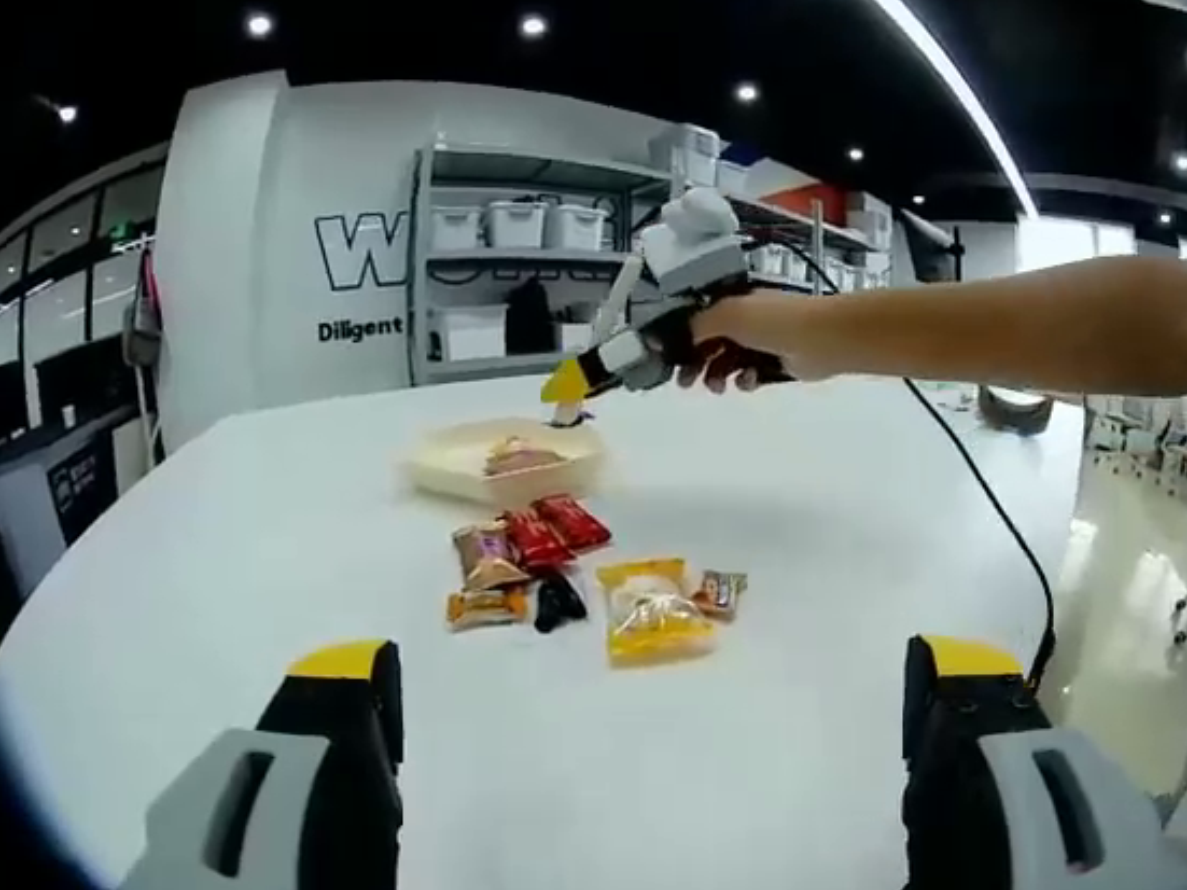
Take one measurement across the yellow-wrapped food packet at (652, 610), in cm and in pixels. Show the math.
Real size: about 4.6 cm
Edge pixels: (607, 617), (695, 605)
Size in pixels = sqrt((695 - 607)^2 + (617 - 605)^2) = 89 px
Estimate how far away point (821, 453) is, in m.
0.558
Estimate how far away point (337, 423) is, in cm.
67.6
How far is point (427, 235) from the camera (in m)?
1.851
